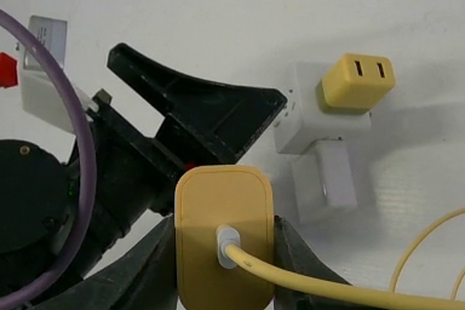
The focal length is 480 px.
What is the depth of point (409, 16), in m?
0.420
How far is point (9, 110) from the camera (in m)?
0.717
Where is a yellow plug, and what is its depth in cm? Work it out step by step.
Position in the image: (356, 84)
Endpoints: (321, 81), (394, 84)
Size in pixels = √((394 − 321)² + (84 − 81)²) = 73 px
Real size ≈ 5.1 cm
Depth = focal length × real size ÷ size in pixels = 480 × 5.1 ÷ 73 = 33.5 cm
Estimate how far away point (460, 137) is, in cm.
37.6
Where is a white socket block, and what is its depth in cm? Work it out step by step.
Position in the image: (302, 125)
Endpoints: (303, 63), (325, 139)
Size in pixels = √((325 − 303)² + (139 − 63)²) = 79 px
Real size ≈ 6.1 cm
Depth = focal length × real size ÷ size in pixels = 480 × 6.1 ÷ 79 = 37.1 cm
